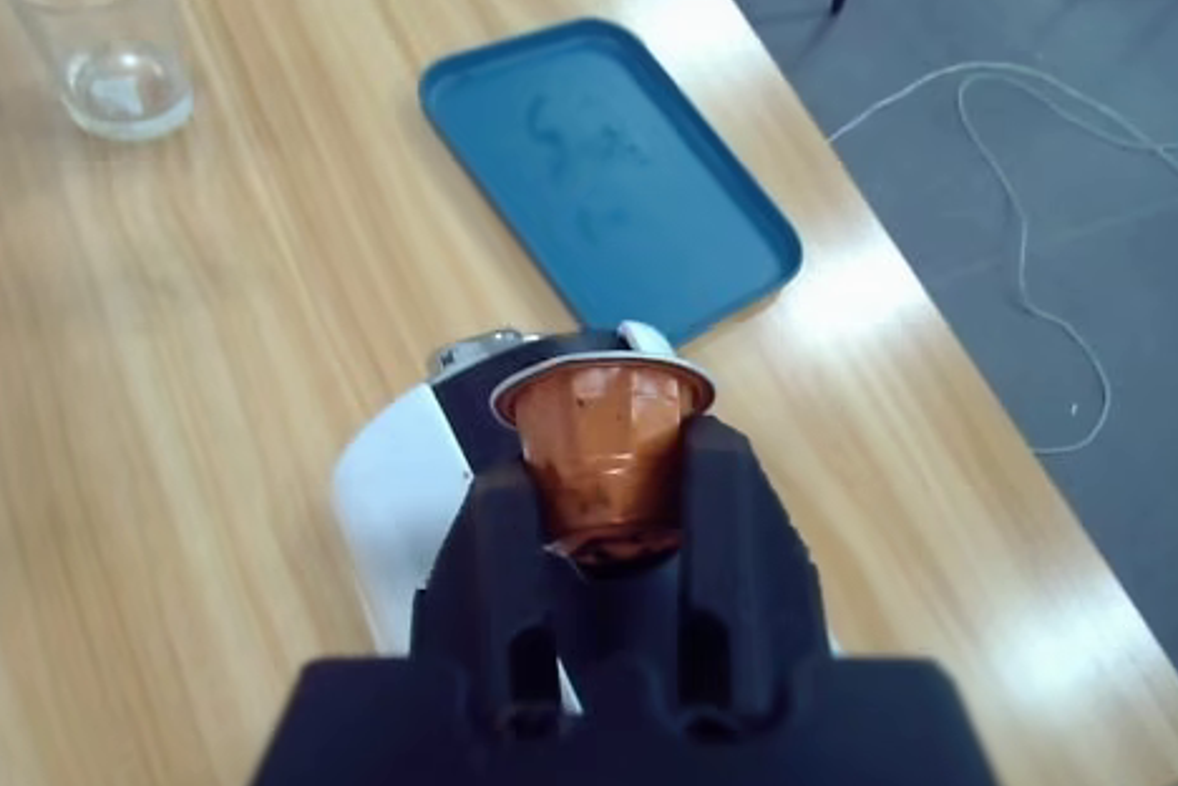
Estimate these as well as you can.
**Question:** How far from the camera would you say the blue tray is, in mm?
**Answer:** approx. 486 mm

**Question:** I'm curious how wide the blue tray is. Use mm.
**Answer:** approx. 239 mm

